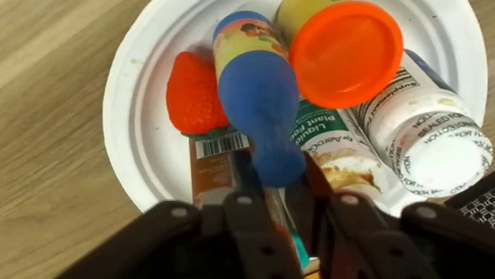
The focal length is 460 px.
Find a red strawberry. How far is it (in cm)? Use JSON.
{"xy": [193, 94], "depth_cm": 24.2}
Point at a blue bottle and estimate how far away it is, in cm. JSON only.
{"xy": [258, 85], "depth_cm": 17.5}
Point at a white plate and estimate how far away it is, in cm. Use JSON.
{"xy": [121, 98], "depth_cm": 25.3}
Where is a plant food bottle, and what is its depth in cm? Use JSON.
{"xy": [328, 131], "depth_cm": 22.8}
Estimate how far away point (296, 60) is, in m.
0.207
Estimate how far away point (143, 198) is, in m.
0.292
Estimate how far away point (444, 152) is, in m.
0.198
